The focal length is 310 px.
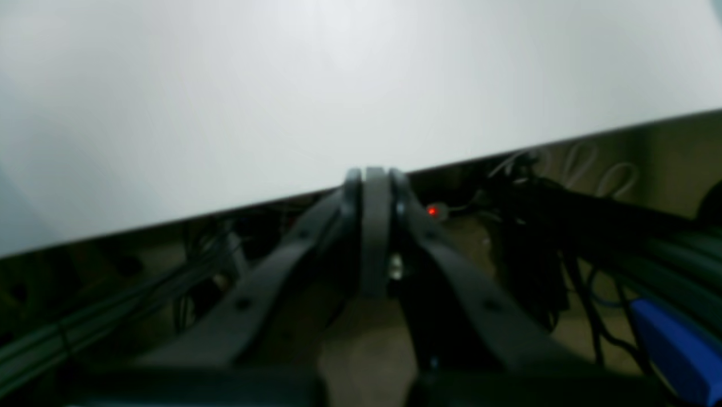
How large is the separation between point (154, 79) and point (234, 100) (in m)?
0.048

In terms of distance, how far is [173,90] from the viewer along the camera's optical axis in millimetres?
161

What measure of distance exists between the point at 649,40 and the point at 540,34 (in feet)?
0.122

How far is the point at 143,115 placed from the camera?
0.167 m

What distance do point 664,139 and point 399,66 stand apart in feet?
3.004

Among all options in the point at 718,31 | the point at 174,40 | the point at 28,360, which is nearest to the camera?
the point at 718,31

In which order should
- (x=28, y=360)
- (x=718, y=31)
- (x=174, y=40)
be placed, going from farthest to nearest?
(x=28, y=360) > (x=174, y=40) > (x=718, y=31)

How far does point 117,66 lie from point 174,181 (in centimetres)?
6.7

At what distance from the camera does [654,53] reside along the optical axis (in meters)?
0.110

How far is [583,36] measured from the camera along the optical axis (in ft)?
0.380

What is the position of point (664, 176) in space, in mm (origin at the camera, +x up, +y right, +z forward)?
(65, 731, 721)

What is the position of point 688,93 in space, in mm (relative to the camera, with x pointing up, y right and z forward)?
(40, 121, 109)

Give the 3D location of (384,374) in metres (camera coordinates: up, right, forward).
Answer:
(-0.546, 0.078, 0.982)

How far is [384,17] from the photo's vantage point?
13.2 cm

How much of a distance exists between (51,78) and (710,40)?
0.309 meters

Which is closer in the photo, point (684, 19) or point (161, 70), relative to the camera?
point (684, 19)

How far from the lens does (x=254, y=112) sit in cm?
15.3

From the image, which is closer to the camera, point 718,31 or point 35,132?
point 718,31

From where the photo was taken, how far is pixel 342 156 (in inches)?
5.74

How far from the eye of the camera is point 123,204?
17.8 centimetres

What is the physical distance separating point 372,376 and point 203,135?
3.378 ft

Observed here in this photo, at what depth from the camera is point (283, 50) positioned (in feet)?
0.475
